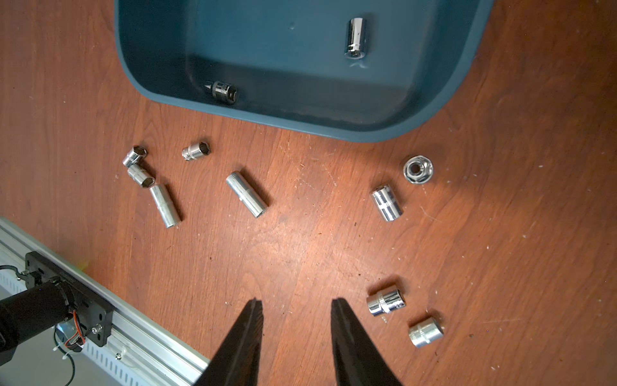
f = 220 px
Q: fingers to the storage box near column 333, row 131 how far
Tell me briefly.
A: approx 8.9 centimeters
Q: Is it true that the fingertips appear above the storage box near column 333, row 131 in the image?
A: no
